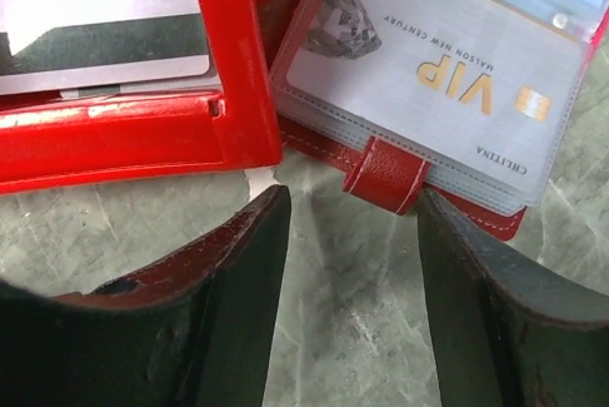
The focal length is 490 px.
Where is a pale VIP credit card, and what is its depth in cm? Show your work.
Location: (422, 59)
Opposite edges: (318, 11), (561, 125)
Span in pixels = sqrt((561 - 318)**2 + (125 - 11)**2) = 268 px
True span ~ 8.7 cm
Depth = focal length * true span / span in pixels = 490 * 8.7 / 268 = 15.9 cm
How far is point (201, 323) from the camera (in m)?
0.066
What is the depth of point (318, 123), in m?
0.158
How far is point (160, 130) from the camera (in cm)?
12.3
